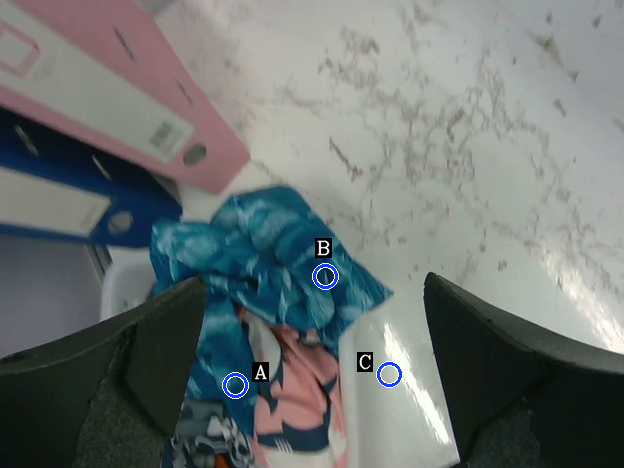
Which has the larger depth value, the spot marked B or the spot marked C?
the spot marked C
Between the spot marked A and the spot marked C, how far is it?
~17.7 centimetres
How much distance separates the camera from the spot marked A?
~30.6 centimetres
